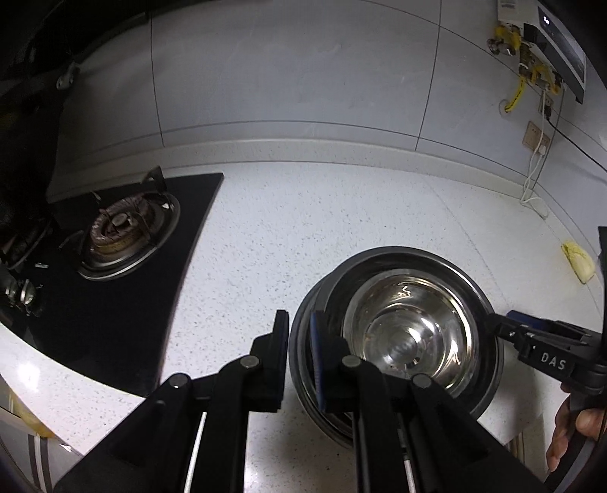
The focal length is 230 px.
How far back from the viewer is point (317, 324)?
0.108 meters

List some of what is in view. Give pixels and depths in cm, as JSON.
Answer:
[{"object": "stacked plates", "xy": [304, 364], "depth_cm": 15.1}, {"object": "counter", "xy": [304, 228], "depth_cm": 31.3}]

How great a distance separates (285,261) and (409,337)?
0.159m

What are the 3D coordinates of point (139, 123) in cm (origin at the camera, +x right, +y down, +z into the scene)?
(-36.2, -29.6, 36.4)

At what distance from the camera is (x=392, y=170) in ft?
1.544

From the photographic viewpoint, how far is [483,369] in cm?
13.5

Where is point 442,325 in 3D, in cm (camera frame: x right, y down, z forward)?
(13.6, 6.7, 18.8)

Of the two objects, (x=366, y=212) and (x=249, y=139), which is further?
(x=249, y=139)

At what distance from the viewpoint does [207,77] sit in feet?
1.073

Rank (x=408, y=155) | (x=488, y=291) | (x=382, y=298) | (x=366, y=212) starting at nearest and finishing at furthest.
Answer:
(x=382, y=298), (x=488, y=291), (x=366, y=212), (x=408, y=155)

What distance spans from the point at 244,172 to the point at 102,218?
0.280m

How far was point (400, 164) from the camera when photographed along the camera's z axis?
1.540 ft

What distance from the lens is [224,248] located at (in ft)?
0.919

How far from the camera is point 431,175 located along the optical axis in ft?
1.592

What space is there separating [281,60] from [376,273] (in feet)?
1.340

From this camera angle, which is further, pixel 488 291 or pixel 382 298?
pixel 488 291

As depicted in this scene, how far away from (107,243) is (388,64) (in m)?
0.571

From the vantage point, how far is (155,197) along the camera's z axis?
32.5 centimetres
